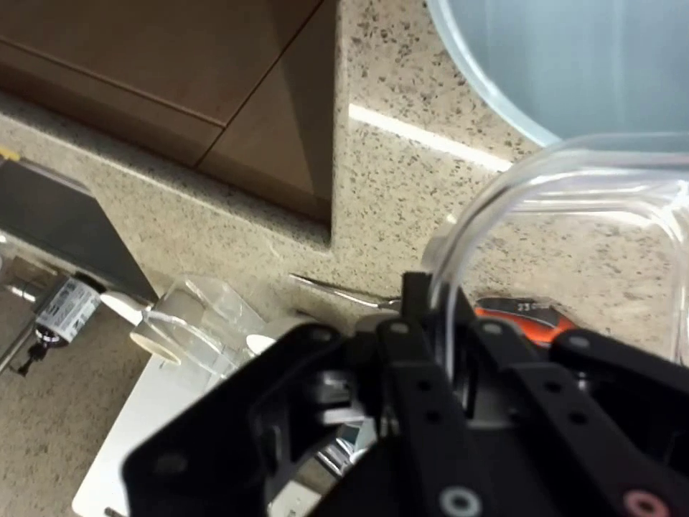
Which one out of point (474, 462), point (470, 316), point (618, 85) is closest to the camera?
point (474, 462)

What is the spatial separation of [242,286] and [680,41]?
0.579m

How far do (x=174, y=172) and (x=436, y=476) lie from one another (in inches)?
21.16

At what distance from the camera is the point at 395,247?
0.449 meters

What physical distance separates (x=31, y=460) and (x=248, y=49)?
819mm

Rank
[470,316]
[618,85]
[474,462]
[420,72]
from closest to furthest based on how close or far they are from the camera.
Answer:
[474,462]
[470,316]
[618,85]
[420,72]

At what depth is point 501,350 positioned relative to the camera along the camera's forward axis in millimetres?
120

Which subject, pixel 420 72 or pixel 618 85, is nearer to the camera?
pixel 618 85

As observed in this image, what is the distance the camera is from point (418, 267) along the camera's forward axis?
1.505ft

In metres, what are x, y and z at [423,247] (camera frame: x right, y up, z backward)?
(0.064, 0.009, -0.430)

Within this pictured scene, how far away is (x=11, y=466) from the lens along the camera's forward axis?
0.939 m

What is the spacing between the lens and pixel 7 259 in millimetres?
1089

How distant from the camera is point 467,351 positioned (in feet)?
0.424

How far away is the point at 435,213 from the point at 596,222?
10.8 centimetres

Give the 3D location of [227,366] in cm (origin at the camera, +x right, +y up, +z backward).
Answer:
(-18.2, -16.9, -81.8)

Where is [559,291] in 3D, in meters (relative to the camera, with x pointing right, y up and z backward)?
(0.158, -0.024, -0.392)

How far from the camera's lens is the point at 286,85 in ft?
2.153

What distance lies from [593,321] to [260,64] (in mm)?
500

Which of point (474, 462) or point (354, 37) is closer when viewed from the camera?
point (474, 462)

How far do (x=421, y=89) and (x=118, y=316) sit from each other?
3.173 feet

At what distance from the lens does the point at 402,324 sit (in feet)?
0.430

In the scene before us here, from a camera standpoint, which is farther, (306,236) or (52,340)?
(52,340)

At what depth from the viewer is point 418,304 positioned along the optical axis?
0.146m
